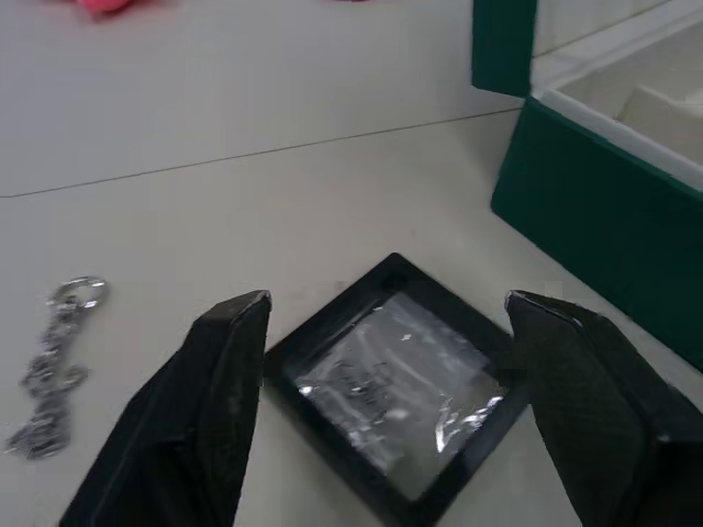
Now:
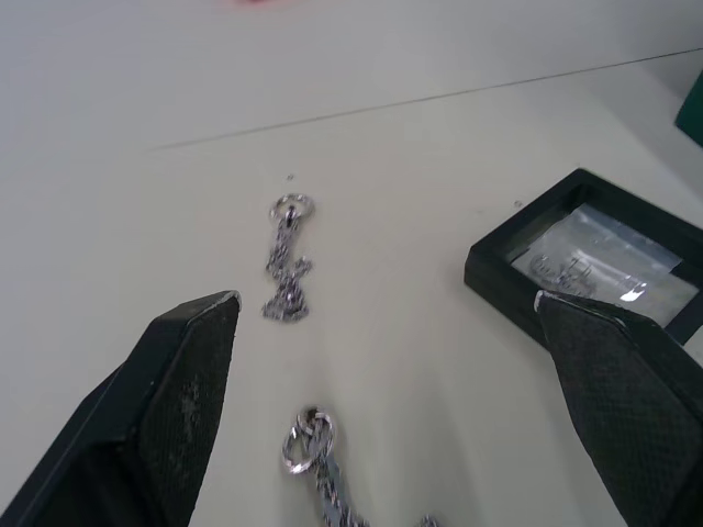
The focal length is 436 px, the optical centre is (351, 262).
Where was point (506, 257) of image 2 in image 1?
[302, 367]
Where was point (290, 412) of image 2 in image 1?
out of view
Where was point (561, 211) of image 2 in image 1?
[372, 306]
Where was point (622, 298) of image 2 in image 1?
[423, 414]
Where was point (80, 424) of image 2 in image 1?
on the gripper
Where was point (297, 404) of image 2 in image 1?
out of view
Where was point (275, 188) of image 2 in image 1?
[65, 269]
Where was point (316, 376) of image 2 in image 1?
out of view
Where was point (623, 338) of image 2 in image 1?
on the gripper
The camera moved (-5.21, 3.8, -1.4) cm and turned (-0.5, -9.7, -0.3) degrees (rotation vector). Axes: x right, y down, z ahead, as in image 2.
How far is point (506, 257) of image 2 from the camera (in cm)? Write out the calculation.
Same point in image 1: (302, 367)
Lens distortion: small
Without the rotation = (302, 367) rotated by (0.5, 9.7, 0.3) degrees = (376, 362)
Parallax in x = 376 - 506 = -130 px
Pixels from centre = 376 - 351 = 25 px
Depth = (focal length × move right - pixels from centre × move ahead) / parallax = (436 × (-5.21) - 25 × (-1.4)) / (-130) = (-2271.56 - (-35)) / (-130) = -2236.56 / (-130) = 17.2 cm
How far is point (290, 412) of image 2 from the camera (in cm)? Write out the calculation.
Same point in image 1: out of view, so can't triangulate
Depth by eye ≈ 14.1 cm
